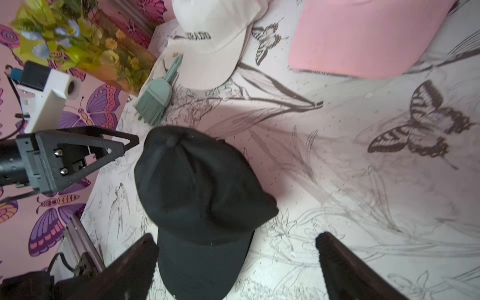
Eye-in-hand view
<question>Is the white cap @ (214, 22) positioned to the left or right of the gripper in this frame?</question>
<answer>Left.</answer>
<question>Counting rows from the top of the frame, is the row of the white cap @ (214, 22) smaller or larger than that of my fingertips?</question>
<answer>Smaller.</answer>
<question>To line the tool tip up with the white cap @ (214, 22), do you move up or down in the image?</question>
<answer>Up.</answer>
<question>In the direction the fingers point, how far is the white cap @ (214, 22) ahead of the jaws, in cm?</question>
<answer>30.3 centimeters.</answer>
